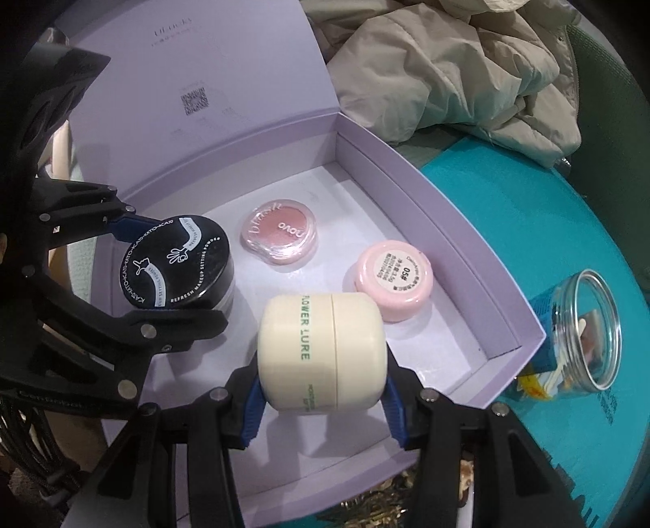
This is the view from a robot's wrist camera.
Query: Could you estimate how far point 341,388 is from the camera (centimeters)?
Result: 8.7 cm
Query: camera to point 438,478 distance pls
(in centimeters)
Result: 4.1 cm
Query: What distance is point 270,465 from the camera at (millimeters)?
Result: 119 mm
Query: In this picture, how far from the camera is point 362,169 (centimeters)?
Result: 20.1 cm
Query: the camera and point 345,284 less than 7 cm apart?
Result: No
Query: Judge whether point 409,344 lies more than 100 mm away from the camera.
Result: Yes
